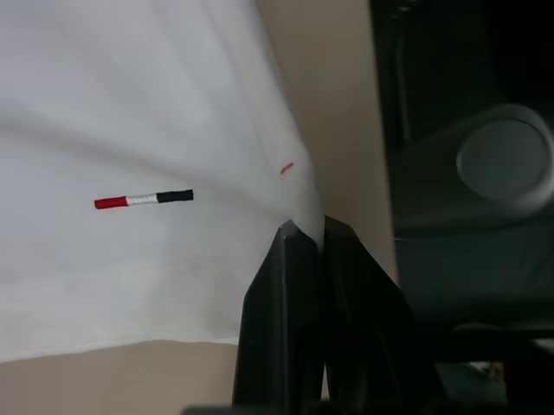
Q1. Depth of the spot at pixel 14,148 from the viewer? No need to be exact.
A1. 14 centimetres.

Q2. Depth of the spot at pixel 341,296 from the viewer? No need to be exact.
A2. 6 centimetres.

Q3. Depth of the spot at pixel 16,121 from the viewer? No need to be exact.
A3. 14 centimetres.

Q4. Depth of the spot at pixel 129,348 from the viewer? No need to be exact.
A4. 12 centimetres.

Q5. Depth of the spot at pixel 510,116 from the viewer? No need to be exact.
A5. 24 centimetres.

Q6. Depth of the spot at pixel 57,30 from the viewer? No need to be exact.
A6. 13 centimetres.

